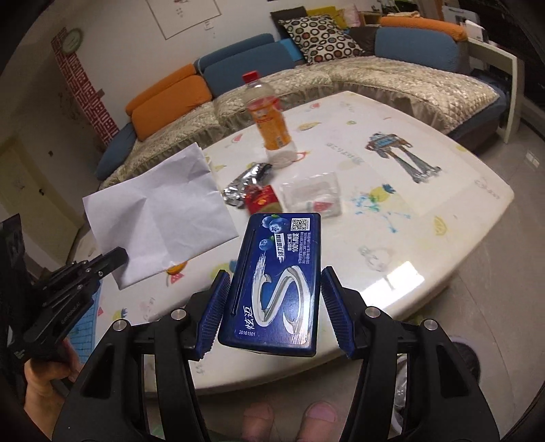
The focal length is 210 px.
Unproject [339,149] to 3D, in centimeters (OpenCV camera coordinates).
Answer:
(14.3, -16.0, 43.0)

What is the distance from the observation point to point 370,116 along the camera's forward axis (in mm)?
491

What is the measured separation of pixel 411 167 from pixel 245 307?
39.4 centimetres

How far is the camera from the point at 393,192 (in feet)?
1.025

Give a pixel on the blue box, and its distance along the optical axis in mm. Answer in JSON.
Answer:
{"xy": [276, 282], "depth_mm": 105}

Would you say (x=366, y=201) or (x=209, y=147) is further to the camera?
(x=209, y=147)

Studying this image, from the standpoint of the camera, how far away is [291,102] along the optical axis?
1.132 metres

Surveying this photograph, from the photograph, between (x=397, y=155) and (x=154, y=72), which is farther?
(x=154, y=72)

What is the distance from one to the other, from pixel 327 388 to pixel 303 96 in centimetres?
145.1

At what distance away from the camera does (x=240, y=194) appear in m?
0.415

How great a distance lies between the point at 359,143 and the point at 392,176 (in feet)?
0.435

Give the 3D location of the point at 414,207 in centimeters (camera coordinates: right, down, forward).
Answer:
(22.3, -2.4, 28.2)

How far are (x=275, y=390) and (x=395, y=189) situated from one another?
26.39 inches

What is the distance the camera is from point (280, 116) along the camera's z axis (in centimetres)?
37.4

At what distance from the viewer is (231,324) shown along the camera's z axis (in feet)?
0.303

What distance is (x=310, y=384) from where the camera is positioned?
0.503 m

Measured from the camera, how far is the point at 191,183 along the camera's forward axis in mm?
196
